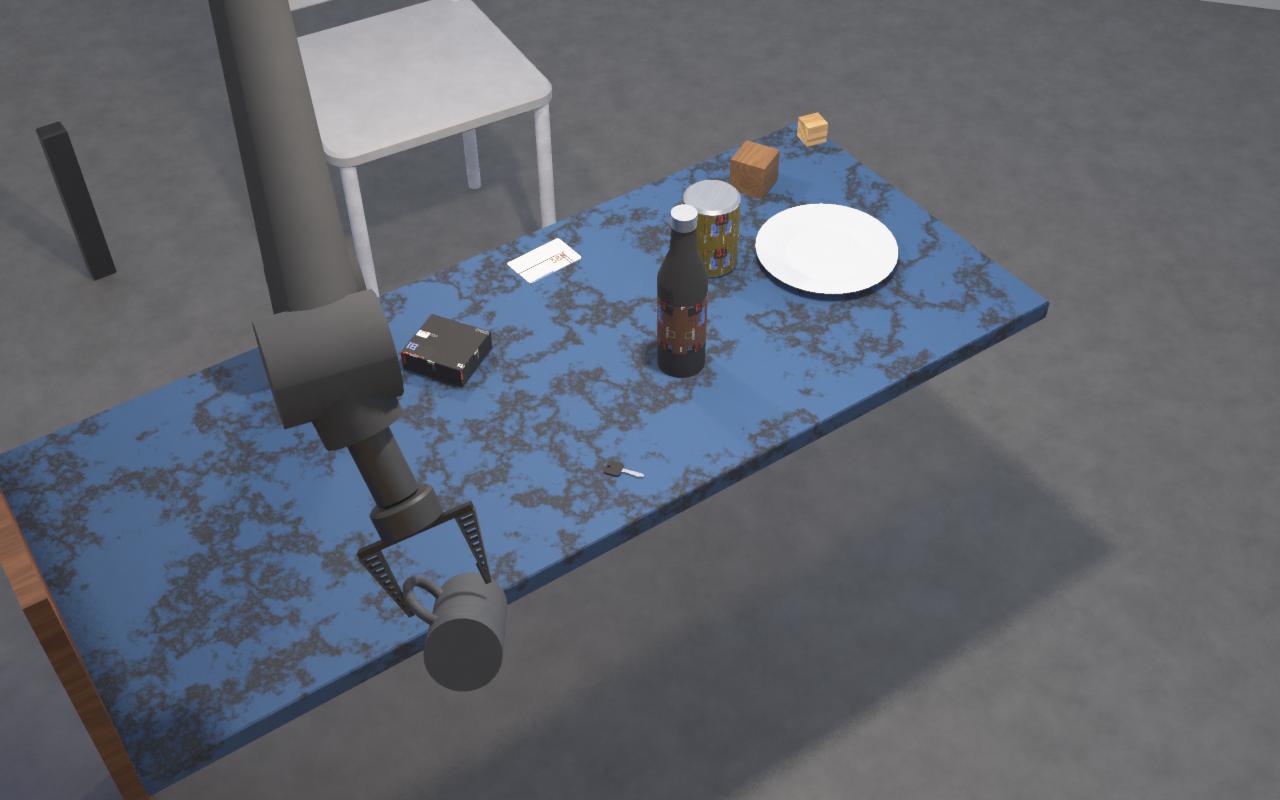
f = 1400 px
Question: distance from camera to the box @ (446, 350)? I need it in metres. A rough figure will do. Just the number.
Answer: 1.7

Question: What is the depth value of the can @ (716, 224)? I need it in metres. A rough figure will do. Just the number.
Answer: 1.8

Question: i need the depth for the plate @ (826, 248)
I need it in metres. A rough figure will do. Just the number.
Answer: 1.9

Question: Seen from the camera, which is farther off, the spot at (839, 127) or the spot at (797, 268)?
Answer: spot at (839, 127)

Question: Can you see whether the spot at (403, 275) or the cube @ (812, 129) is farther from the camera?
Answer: spot at (403, 275)

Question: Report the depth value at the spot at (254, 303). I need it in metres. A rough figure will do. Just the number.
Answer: 2.8

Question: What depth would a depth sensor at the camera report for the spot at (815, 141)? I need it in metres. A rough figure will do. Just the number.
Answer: 2.1

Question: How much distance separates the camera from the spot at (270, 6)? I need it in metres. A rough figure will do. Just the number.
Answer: 1.3

